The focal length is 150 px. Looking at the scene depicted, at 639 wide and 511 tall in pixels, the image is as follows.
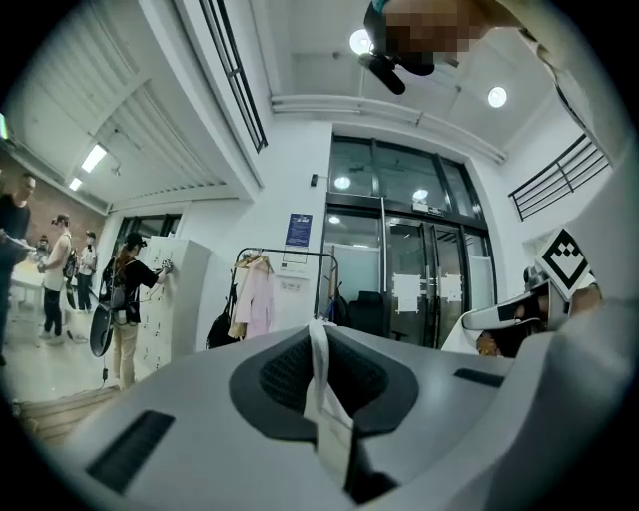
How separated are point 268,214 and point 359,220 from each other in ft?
4.792

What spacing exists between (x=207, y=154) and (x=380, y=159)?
3.136 m

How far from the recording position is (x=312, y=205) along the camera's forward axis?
206.1 centimetres

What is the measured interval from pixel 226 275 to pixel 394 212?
2740 millimetres

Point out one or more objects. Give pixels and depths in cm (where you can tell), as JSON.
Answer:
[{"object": "thin white strip", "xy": [322, 384]}, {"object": "pink garment", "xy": [255, 299], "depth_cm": 122.9}]

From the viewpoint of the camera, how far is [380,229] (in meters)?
2.278

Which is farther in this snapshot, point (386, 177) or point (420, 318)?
point (386, 177)

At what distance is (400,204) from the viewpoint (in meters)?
2.315

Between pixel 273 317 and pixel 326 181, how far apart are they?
2.033 metres

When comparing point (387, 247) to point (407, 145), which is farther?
point (407, 145)

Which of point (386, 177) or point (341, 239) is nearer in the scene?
point (341, 239)

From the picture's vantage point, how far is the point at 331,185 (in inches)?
103.87

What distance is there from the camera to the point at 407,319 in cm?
192.6

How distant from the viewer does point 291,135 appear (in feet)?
8.312

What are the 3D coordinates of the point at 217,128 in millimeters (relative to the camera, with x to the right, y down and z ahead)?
(-977, -1219, 1052)

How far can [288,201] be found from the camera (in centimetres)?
209.5

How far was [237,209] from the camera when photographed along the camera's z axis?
2.112 metres

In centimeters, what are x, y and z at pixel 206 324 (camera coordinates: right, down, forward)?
(-152.1, 97.8, 167.6)
